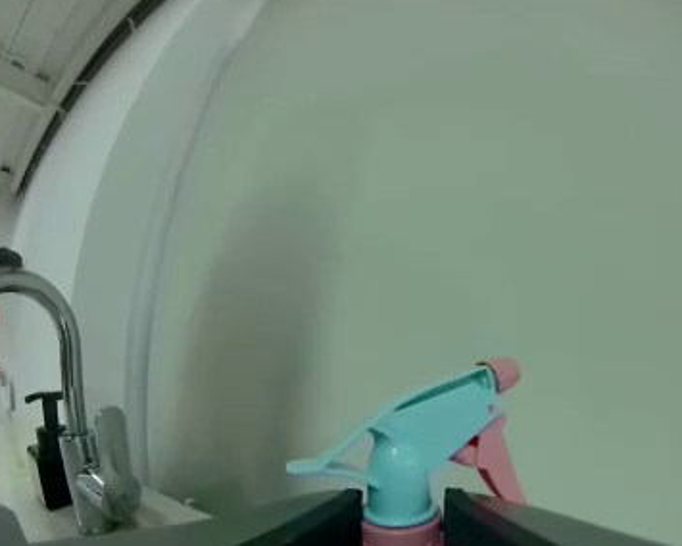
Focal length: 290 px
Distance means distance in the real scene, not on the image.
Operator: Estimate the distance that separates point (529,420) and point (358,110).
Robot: 477mm or so.
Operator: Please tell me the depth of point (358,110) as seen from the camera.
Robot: I'd estimate 444mm.
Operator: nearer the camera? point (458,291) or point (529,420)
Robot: It's point (529,420).
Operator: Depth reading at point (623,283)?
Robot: Roughly 210mm.
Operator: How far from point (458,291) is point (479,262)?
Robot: Approximately 39mm.
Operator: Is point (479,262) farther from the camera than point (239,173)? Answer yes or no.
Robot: no
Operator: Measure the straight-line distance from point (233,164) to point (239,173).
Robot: Looks like 37mm.
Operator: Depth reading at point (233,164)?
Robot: I'd estimate 551mm.
